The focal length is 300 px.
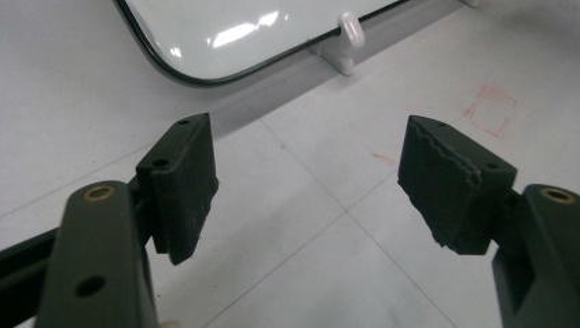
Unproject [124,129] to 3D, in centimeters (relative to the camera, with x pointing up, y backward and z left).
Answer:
(1.9, -16.7, 9.3)

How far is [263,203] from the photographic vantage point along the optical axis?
0.151 metres

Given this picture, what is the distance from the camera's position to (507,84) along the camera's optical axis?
0.222 metres

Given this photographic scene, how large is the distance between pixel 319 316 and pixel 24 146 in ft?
0.564

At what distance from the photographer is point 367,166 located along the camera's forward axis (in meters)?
0.169

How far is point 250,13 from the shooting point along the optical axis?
15.5 cm

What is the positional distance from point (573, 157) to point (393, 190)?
130 millimetres

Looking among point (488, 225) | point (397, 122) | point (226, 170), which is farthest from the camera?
point (397, 122)

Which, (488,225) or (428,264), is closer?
(488,225)

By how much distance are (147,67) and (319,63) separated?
0.381ft

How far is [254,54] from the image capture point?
158mm

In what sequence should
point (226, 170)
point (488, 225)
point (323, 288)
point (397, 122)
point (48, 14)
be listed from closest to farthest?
1. point (488, 225)
2. point (323, 288)
3. point (226, 170)
4. point (397, 122)
5. point (48, 14)

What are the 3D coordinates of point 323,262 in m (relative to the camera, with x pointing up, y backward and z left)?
(-0.046, -0.138, -0.016)

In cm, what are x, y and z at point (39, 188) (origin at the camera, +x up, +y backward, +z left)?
(-1.2, -14.3, 12.1)

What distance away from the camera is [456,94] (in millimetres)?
210

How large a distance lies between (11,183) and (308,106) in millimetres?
160

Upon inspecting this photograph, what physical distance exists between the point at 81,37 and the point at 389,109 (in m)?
0.215

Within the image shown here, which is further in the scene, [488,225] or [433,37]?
[433,37]

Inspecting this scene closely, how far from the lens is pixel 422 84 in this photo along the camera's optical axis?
0.212 m

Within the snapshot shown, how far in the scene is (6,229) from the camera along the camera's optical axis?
132 mm

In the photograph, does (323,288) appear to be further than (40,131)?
No

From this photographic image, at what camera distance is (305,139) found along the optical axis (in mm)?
175

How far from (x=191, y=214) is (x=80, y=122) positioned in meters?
0.128
